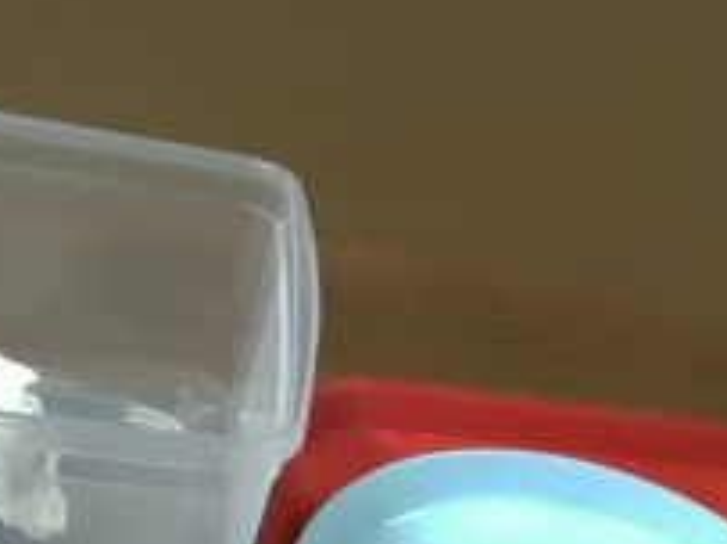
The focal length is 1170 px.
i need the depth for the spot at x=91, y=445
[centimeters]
25.3 cm.
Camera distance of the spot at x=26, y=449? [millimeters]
255 mm.
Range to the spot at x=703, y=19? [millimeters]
585 mm.
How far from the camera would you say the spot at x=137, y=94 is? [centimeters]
58.3 cm.
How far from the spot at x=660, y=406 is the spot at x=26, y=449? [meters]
0.352 m.
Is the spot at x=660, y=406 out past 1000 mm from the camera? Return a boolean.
False
